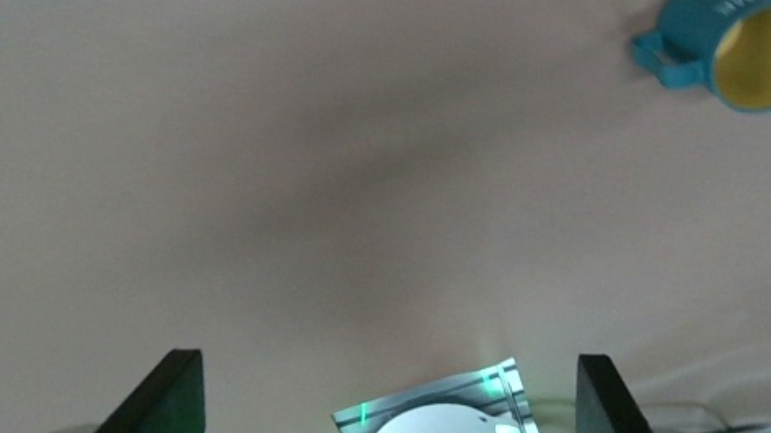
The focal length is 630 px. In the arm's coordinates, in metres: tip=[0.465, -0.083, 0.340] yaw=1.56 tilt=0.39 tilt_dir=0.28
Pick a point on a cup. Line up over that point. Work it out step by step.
Cup: at (711, 41)
Going straight down, the gripper lands at: (362, 4)
Error right in the picture ≈ 0.231 m
Error up in the picture ≈ -0.013 m
Picture right, in the arm's axes = (cos(yaw), sin(yaw)) = (cos(1.56), sin(1.56)) = (0.011, 1.000)
Picture up, in the arm's axes = (-sin(yaw), cos(yaw)) = (-1.000, 0.011)
Move = error right × picture right + error up × picture up = 0.231 × (0.011, 1.000) + (-0.013) × (-1.000, 0.011) = (0.016, 0.231) m
Goal = tip + move = (0.465, -0.083) + (0.016, 0.231) = (0.481, 0.148) m
Distance to move = √(0.016² + 0.231²) = 0.232 m
Lined up before moving (within 0.02 m)? 0.232 ≥ 0.02, so no
